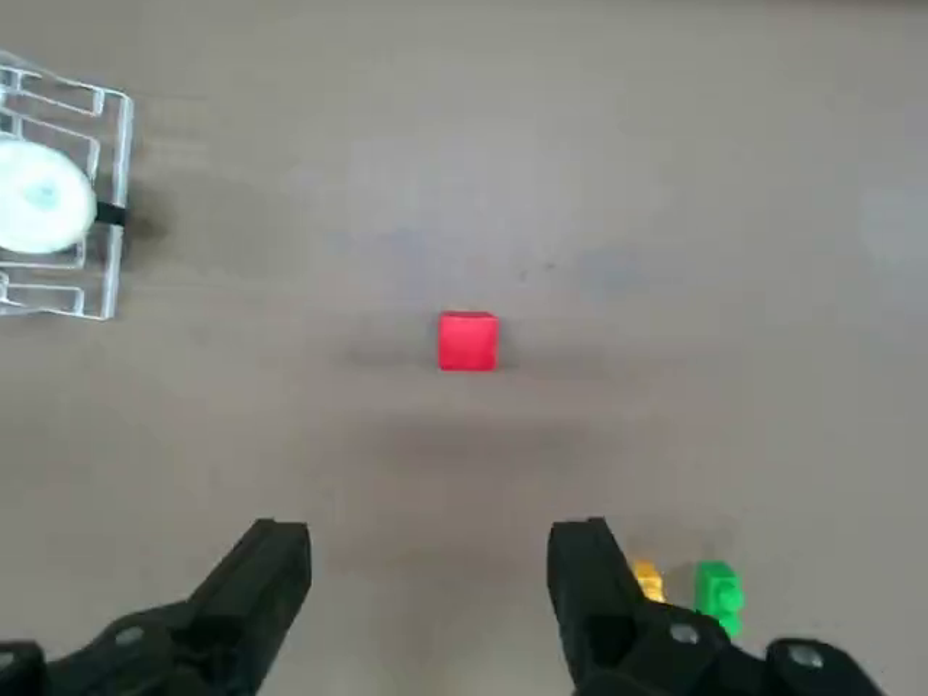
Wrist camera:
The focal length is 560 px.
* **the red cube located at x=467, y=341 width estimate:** 5.1 cm.
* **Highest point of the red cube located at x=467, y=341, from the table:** 10.4 cm.
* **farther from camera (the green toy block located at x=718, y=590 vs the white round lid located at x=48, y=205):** The green toy block.
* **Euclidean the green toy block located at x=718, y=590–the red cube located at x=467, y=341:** 39.7 cm.
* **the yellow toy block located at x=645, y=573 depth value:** 61.1 cm.
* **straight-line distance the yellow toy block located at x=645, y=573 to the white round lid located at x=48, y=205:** 66.5 cm.
